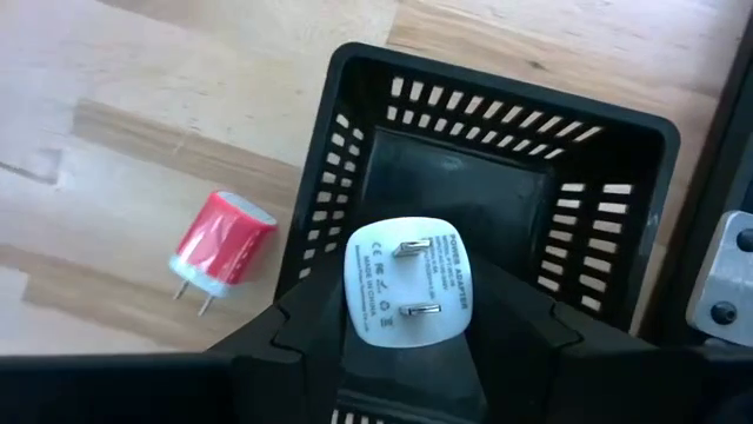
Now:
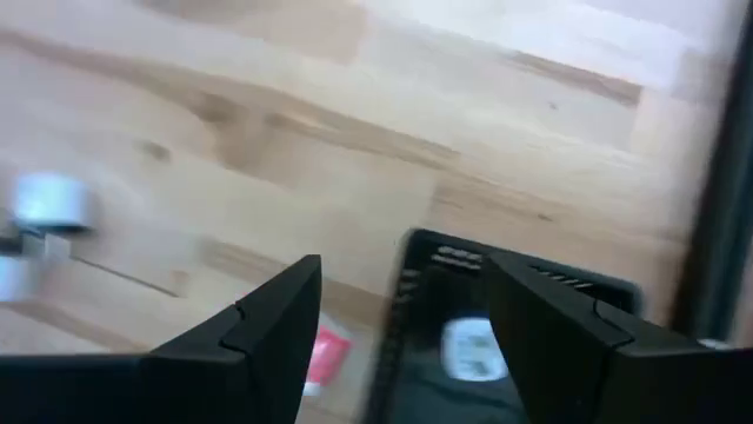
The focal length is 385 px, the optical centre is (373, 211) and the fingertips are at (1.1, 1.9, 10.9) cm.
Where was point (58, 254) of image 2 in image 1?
out of view
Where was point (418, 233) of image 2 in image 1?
[352, 47]
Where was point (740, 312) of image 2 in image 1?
out of view
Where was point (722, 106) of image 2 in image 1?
out of view
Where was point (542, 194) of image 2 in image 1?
[535, 34]
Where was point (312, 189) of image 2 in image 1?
[218, 28]
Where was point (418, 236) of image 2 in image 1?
[353, 50]
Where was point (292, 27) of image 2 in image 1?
out of view
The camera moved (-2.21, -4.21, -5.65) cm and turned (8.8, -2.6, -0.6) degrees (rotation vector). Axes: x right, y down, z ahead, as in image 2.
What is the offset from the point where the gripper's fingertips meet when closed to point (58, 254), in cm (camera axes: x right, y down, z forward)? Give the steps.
Same point in image 1: out of view, so can't triangulate
Depth by eye ~ 25.0 cm
Right of the camera ~ -20.8 cm
Down from the camera ~ 2.9 cm
From the fingertips = (right, down, depth) - fingertips = (-20.8, 2.9, 25.0) - (1.1, 1.9, 10.9) = (-21.9, 1.0, 14.1) cm
Would the fingertips close on that exact spot? no
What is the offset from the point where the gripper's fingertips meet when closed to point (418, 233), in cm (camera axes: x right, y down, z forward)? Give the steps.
Same point in image 1: (352, 47)
Lens distortion: small
Corrected for the turn = (352, 47) rotated by (-8.8, 2.6, 0.6) degrees = (371, 113)
Disparity in y = 113 - 233 = -120 px
Pixels from centre = 113 - 211 = -98 px
Depth = (focal length * move down - pixels from centre * move ahead) / disparity = (385 * (-4.21) - (-98) * (-5.65)) / (-120) = (-1620.85 - 553.7) / (-120) = -2174.55 / (-120) = 18.1 cm
Right of the camera = (x - centre x) * depth / focal length = (418 - 373) * 18.1 / 385 = 2.1 cm
Down from the camera = (y - centre y) * depth / focal length = (233 - 211) * 18.1 / 385 = 1.0 cm
From the fingertips = (right, down, depth) - fingertips = (2.1, 1.0, 18.1) - (1.1, 1.9, 10.9) = (1.0, -0.9, 7.2) cm
Would the fingertips close on that exact spot? no
